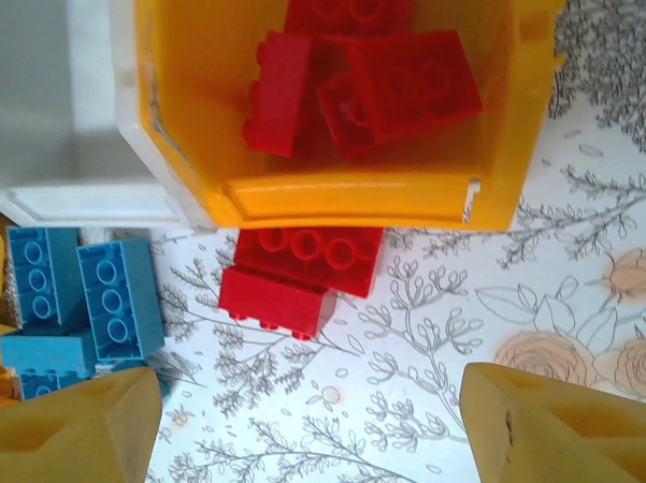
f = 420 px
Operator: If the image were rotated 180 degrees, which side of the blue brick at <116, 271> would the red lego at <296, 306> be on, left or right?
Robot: left
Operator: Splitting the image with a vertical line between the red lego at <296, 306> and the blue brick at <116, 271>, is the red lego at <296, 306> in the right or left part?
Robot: right
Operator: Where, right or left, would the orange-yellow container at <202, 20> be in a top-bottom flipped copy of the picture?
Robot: left
